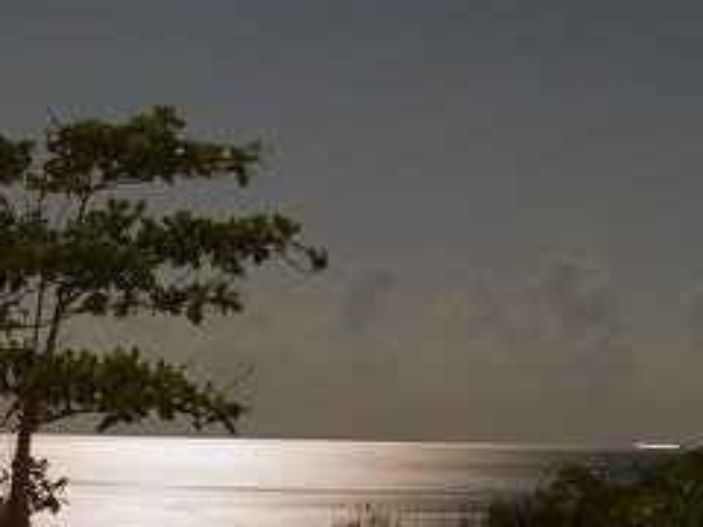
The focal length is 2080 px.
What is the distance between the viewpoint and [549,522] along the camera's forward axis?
32.9 m

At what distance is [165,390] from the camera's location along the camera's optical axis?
3410 cm

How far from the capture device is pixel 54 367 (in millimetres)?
34137

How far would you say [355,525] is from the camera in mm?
39834

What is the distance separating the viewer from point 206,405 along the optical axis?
3432cm

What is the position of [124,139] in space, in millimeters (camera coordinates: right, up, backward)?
(-3798, 2077, -34768)

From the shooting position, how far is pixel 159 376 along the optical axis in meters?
34.2

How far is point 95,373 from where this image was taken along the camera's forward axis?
33976 millimetres

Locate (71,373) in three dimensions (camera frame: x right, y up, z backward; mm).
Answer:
(-4577, -1814, -34022)

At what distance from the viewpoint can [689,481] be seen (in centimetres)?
3143

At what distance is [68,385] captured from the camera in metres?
34.2
